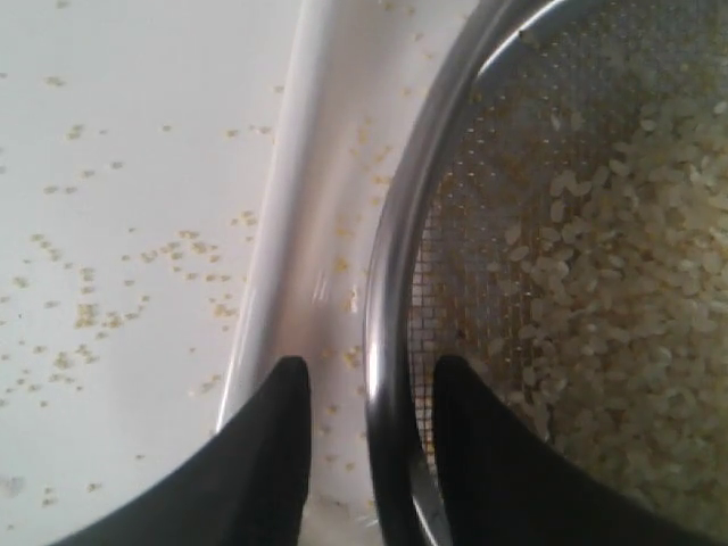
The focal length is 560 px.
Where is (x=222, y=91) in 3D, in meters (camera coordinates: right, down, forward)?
(-0.034, -0.038, 0.137)

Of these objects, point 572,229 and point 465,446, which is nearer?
point 465,446

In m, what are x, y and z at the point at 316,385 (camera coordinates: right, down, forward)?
(-0.011, 0.034, 0.141)

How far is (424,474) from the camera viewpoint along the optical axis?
0.342ft

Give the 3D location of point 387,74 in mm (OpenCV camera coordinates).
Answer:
(6, -42, 136)

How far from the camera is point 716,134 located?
5.24 inches

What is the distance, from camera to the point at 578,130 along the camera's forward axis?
0.135 metres

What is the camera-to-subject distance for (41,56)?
0.131m

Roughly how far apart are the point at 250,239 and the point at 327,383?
0.041 metres

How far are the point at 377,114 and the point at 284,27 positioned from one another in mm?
31

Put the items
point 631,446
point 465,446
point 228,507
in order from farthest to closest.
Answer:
point 631,446 > point 465,446 > point 228,507

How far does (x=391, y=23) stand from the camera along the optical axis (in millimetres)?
136

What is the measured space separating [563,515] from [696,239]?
3.53 inches

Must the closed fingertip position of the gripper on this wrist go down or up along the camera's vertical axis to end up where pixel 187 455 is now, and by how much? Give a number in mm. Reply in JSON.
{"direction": "down", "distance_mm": 20}

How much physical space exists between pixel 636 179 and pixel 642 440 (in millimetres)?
59

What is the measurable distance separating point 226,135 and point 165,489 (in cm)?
8.9

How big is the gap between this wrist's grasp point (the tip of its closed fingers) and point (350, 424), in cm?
2.7

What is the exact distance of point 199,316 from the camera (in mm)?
139

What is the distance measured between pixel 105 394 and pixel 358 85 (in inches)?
3.81

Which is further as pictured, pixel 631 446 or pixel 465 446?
pixel 631 446

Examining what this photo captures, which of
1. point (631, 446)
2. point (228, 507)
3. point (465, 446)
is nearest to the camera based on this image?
point (228, 507)

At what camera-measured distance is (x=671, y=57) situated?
136mm

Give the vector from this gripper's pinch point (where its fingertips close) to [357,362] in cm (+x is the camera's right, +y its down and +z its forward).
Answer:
(-0.3, -0.3, 2.2)

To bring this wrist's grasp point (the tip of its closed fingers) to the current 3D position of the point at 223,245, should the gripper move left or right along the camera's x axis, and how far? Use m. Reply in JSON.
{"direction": "left", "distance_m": 0.036}

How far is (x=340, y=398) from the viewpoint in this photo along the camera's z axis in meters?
0.142

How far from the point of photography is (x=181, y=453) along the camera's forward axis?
14.0 centimetres

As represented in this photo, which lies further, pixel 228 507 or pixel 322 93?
pixel 322 93
